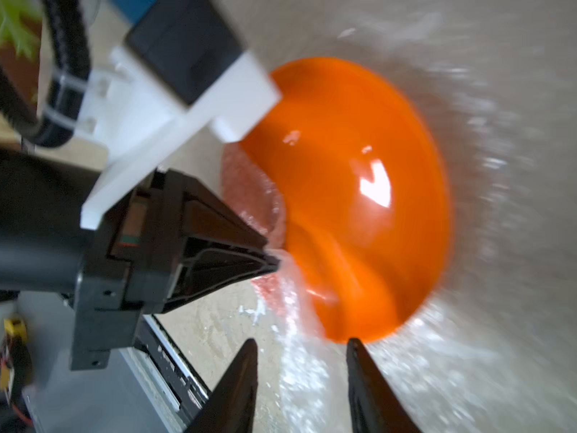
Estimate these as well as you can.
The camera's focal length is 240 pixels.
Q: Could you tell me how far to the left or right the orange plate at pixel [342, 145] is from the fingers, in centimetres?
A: right by 2.5 centimetres
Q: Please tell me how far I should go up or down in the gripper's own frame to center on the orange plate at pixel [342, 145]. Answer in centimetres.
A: up by 5.7 centimetres
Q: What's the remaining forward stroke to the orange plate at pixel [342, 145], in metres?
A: 0.091 metres
